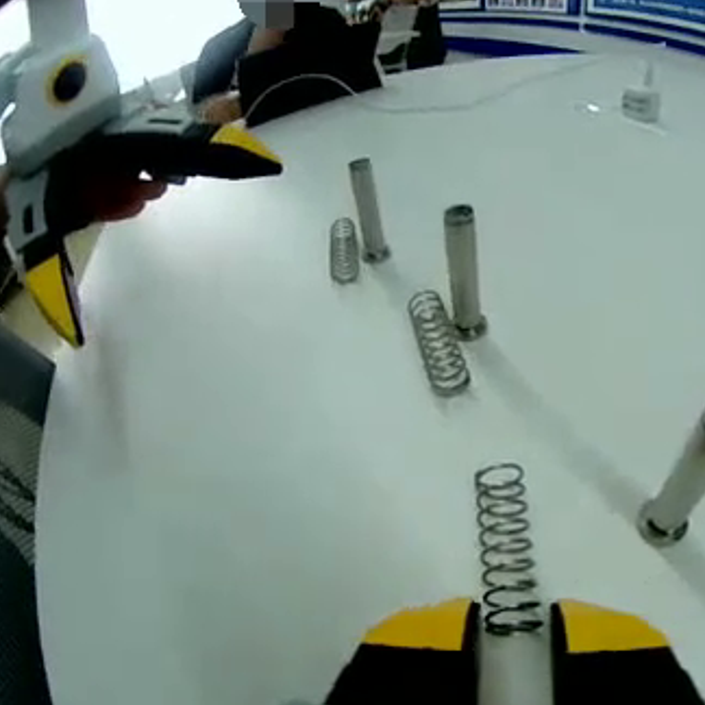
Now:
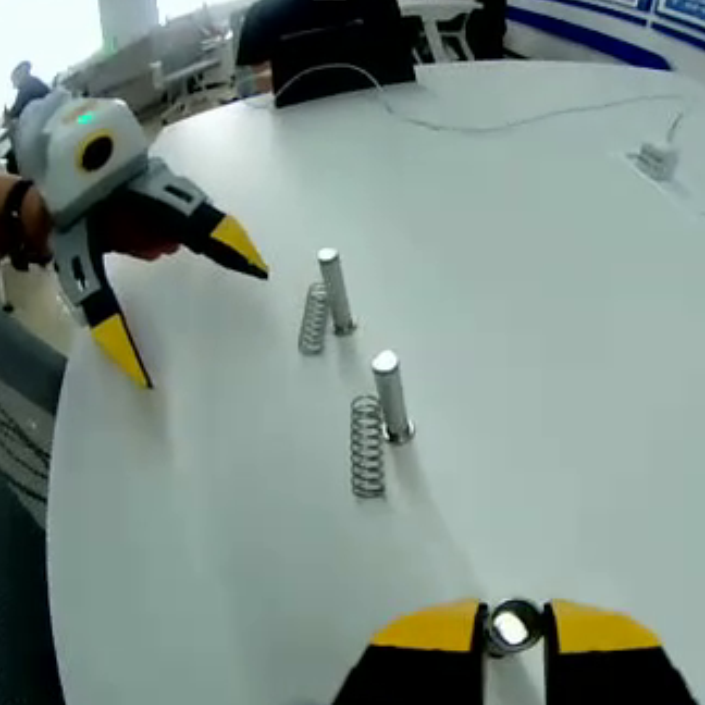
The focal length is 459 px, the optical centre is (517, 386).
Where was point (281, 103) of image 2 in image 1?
[252, 123]
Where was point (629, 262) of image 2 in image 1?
[647, 177]
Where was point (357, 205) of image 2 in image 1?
hidden
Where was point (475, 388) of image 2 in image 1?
[539, 280]
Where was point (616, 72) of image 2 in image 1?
[570, 58]
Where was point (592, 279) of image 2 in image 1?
[619, 191]
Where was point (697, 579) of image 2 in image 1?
out of view
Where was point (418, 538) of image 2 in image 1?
[525, 426]
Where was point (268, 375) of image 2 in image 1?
[298, 310]
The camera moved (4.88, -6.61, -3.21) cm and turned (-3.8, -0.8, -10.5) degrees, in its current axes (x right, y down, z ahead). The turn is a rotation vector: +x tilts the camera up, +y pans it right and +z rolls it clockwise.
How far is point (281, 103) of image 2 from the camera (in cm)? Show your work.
Same point in image 1: (252, 123)
Lens distortion: too large to triangulate
Estimated depth ≈ 53.0 cm
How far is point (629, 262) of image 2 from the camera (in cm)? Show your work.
Same point in image 1: (647, 177)
Lens distortion: too large to triangulate
Estimated depth ≈ 34.5 cm
